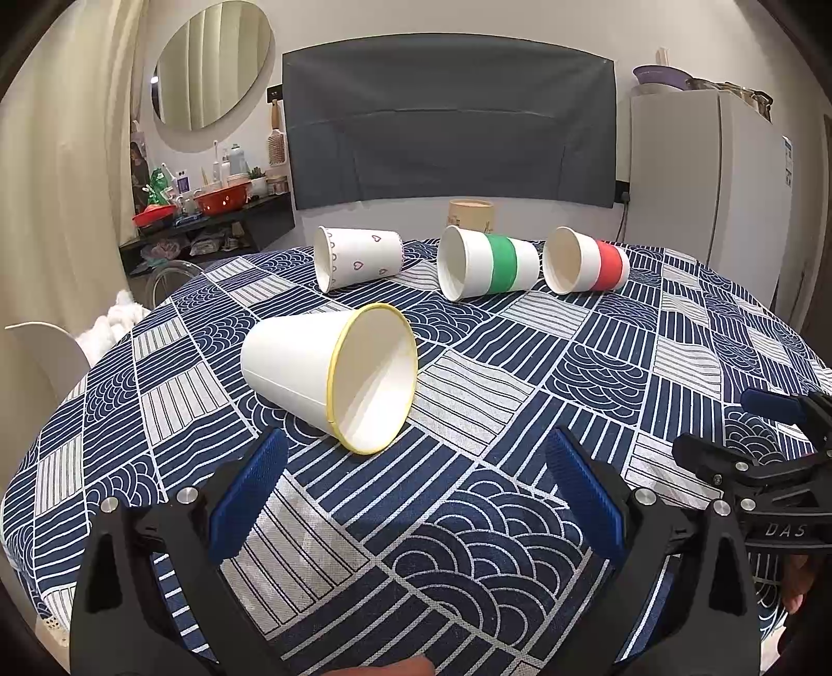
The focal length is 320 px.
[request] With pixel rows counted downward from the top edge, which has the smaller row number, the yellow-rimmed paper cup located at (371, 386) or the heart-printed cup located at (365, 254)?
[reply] the heart-printed cup
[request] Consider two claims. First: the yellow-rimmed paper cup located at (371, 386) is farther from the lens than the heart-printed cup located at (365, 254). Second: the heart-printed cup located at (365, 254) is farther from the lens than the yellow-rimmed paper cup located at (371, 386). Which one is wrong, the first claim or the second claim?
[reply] the first claim
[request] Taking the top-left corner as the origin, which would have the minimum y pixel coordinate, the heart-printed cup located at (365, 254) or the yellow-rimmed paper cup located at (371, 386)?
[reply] the heart-printed cup
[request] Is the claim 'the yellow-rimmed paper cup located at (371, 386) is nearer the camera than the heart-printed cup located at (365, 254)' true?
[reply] yes
